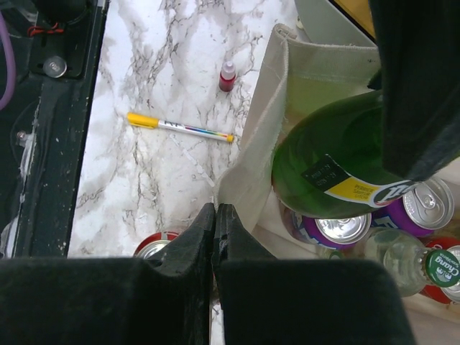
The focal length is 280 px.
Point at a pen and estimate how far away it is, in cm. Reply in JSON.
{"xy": [180, 127], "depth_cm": 37.3}
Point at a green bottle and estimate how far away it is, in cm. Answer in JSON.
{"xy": [323, 154], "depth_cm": 13.1}
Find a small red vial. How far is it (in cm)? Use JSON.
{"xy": [228, 75], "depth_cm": 35.2}
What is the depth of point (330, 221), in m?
0.261
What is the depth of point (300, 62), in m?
0.146
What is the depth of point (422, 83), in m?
0.063
